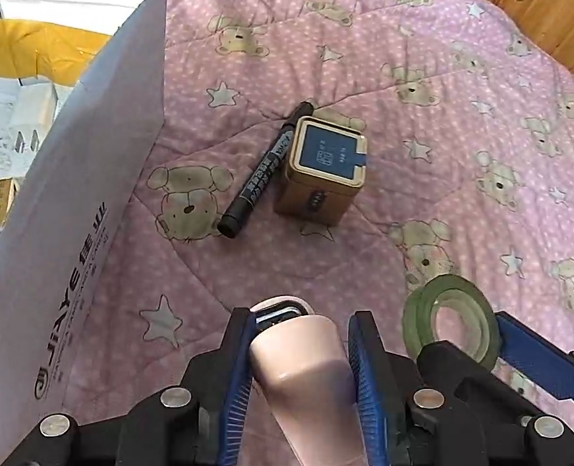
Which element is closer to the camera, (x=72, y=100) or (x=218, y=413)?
(x=218, y=413)

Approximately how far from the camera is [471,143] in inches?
13.89

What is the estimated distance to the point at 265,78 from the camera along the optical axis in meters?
0.328

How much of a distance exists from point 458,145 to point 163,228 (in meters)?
0.270

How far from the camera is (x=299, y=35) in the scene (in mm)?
367

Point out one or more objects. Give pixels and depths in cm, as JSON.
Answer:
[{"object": "pink stapler", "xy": [305, 386], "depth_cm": 9.9}, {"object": "pink bear quilt", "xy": [466, 47], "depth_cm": 43.6}]

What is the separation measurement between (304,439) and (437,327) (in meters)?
0.078

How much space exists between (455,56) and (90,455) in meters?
0.499

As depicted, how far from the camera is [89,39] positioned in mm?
215

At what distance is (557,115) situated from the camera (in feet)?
1.387

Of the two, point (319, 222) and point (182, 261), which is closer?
point (182, 261)

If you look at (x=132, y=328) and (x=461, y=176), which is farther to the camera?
(x=461, y=176)

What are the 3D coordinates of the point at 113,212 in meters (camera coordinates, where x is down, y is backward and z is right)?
(-0.011, -0.222, -0.102)

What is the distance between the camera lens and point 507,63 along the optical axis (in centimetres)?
44.7

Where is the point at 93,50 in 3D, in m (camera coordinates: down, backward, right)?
(-0.117, -0.223, -0.127)

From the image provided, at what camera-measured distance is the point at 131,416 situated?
73 mm

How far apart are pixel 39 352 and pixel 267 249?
15.3cm

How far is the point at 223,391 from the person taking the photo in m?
0.084
